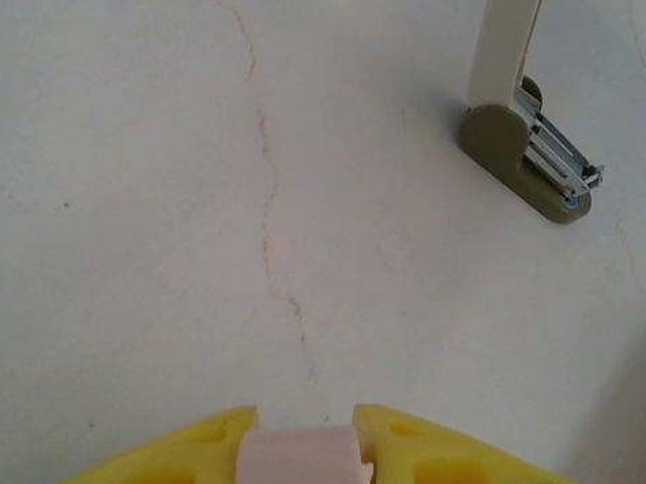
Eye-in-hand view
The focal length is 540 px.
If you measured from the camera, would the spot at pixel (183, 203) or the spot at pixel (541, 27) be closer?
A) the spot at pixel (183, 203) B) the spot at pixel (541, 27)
A
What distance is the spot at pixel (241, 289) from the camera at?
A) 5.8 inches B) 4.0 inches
A
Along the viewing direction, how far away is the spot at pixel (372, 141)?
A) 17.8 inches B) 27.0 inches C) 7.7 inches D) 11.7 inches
C
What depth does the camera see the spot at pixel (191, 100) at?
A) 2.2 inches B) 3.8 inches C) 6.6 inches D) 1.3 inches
C
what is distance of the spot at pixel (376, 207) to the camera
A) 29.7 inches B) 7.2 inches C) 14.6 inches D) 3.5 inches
B
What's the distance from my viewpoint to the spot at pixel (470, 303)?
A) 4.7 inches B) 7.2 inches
B
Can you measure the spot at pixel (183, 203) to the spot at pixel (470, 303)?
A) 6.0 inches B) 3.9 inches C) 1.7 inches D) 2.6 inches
B
